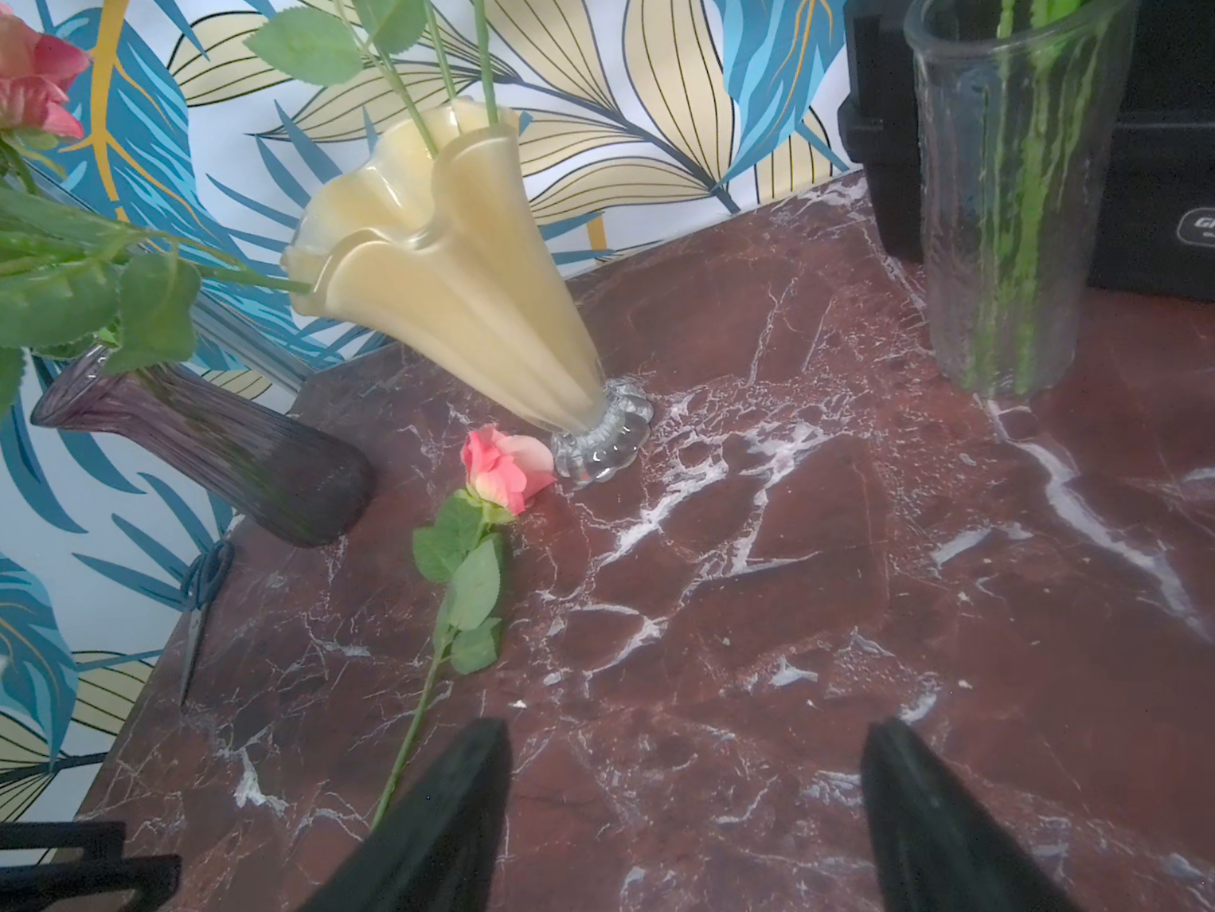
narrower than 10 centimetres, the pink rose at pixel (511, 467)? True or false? true
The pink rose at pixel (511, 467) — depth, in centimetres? 41
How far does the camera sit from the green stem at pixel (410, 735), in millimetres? 375
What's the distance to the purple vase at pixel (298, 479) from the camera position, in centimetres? 49
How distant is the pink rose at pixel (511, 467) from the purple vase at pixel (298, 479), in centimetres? 23
